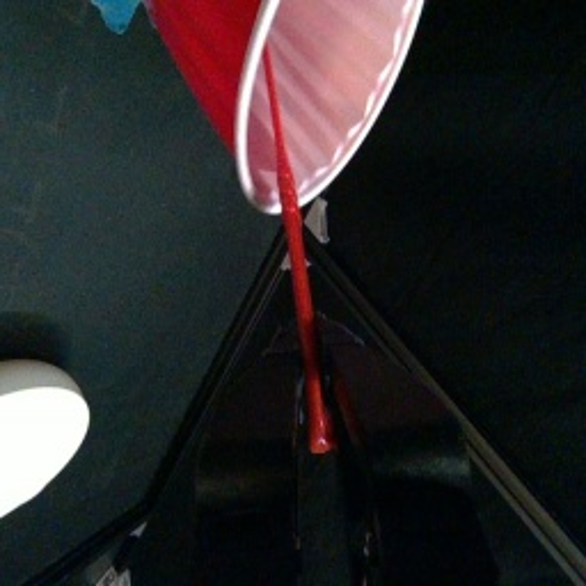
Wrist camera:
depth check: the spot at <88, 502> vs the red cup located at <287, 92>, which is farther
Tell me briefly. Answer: That's the spot at <88, 502>.
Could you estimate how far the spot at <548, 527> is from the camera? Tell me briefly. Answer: About 31.2 cm from the camera.
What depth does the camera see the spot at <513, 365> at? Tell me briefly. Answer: I'd estimate 33.3 cm.
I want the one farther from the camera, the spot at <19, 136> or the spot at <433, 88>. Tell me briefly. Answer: That would be the spot at <433, 88>.
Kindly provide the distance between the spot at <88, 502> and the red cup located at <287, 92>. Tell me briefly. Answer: 44.5 cm or so.
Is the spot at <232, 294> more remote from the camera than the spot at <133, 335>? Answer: Yep
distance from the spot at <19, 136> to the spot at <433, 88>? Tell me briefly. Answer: Looks like 33.9 cm.
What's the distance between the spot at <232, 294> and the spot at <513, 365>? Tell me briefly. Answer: About 29.6 cm, straight-line.
